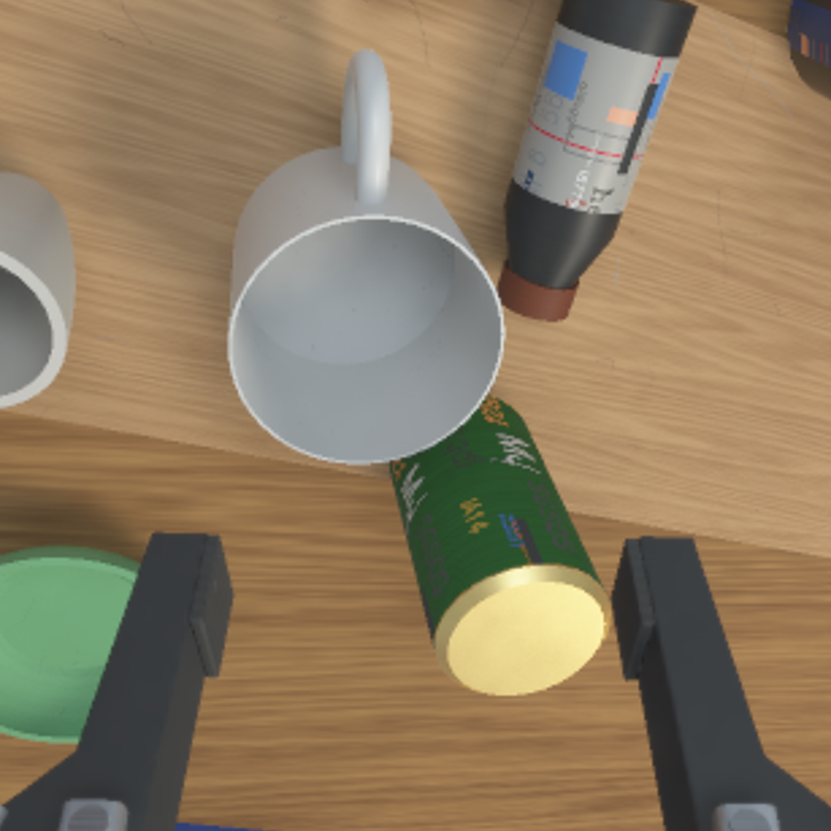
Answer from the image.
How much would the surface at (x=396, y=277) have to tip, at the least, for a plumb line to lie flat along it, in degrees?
Approx. 90°
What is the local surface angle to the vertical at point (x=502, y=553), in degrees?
Approx. 0°
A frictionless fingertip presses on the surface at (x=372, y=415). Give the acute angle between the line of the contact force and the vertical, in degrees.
Approx. 88°
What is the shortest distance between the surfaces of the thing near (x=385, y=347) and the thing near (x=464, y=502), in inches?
Approx. 1 in
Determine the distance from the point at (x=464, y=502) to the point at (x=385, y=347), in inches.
Approx. 3 in
